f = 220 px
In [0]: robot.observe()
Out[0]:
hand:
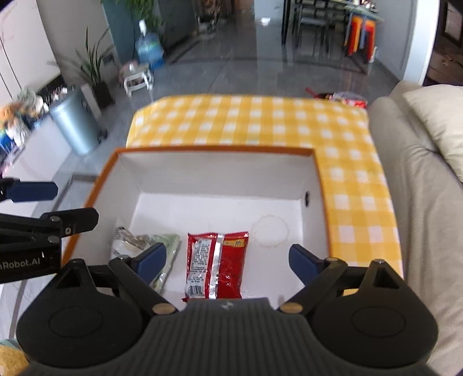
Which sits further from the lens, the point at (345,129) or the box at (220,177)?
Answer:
The point at (345,129)
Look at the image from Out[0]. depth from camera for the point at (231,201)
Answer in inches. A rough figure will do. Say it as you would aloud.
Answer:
Fourteen inches
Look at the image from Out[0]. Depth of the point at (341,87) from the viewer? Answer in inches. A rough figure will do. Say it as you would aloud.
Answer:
Fifty-six inches
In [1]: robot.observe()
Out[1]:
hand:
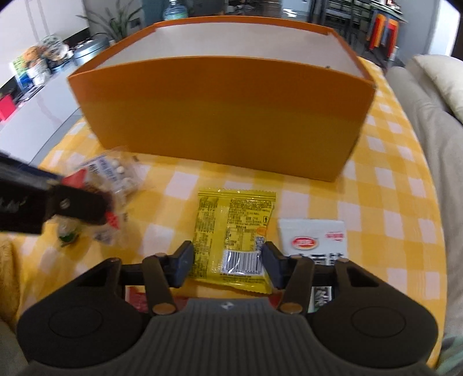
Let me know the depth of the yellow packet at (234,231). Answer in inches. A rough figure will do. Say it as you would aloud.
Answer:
Six inches
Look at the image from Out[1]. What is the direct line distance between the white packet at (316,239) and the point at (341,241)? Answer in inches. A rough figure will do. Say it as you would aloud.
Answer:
One inch
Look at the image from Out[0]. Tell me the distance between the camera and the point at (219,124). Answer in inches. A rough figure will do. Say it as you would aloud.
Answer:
Nineteen inches
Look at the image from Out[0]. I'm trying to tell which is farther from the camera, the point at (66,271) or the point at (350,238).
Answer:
The point at (350,238)
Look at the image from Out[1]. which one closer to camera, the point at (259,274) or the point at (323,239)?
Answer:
The point at (259,274)
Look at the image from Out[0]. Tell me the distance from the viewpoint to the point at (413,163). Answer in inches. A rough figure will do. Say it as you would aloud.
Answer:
Seventeen inches
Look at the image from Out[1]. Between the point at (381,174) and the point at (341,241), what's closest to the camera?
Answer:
The point at (341,241)
